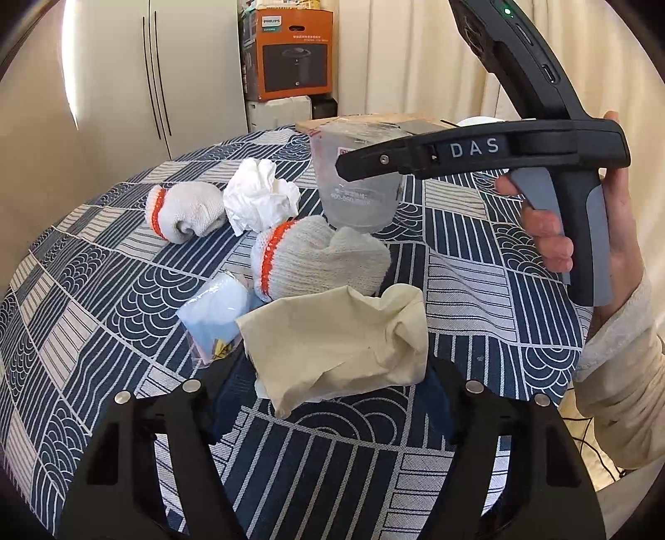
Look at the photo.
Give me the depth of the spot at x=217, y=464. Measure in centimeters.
Depth: 8.8 centimeters.

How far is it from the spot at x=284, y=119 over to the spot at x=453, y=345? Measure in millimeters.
They're about 1361 millimeters apart.

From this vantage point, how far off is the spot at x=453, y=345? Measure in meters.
Roughly 0.136 meters.

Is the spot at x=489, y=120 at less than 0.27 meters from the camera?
no

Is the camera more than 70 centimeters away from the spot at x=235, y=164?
no

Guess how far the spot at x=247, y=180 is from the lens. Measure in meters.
Its depth is about 0.184 meters.

